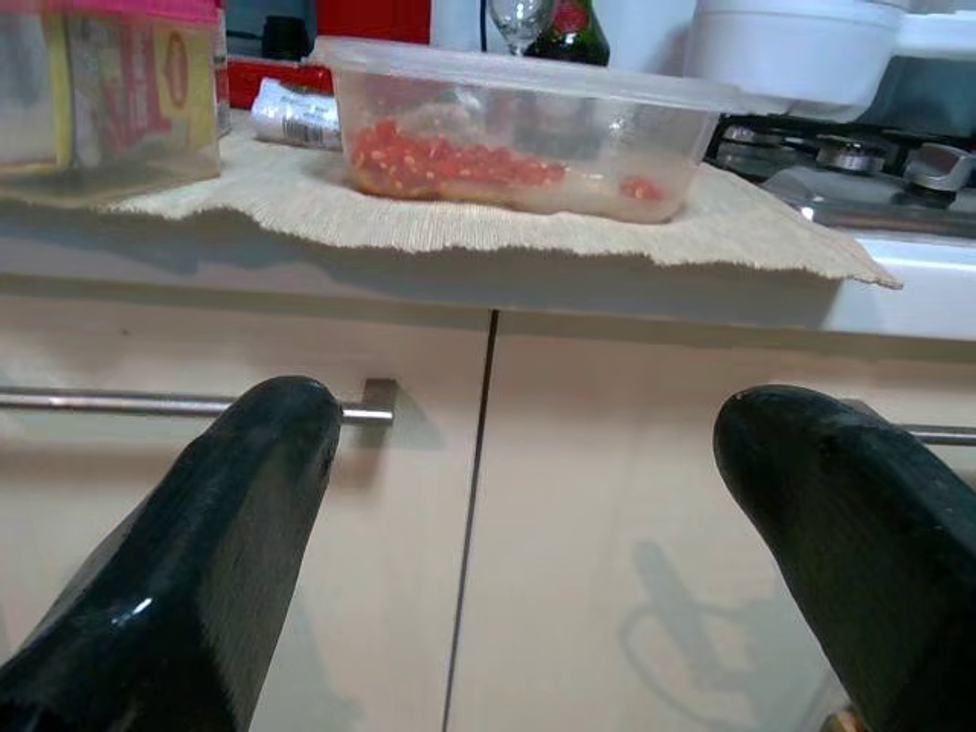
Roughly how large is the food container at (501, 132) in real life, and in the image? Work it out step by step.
Real size ≈ 15.7 cm
Edge pixels: (340, 114), (702, 155)
Apparent size = √((702 − 340)² + (155 − 114)²) = 364 px
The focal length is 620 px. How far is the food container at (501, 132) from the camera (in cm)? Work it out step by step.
Distance from the camera = focal length × real size ÷ apparent size = 620 × 15.7 ÷ 364 = 26.7 cm
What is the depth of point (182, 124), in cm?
24.6
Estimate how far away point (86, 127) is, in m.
0.210
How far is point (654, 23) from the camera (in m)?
0.749
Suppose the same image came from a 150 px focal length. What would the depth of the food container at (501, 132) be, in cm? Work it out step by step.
Distance from the camera = focal length × real size ÷ apparent size = 150 × 15.7 ÷ 364 = 6.5 cm
